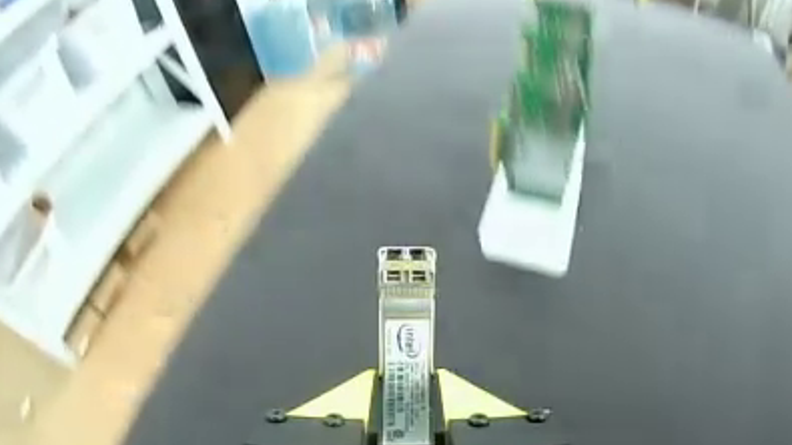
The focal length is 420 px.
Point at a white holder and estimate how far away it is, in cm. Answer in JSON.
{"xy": [526, 231], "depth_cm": 36.8}
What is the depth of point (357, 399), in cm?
9.4
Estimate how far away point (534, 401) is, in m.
0.278
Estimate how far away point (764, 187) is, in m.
0.368
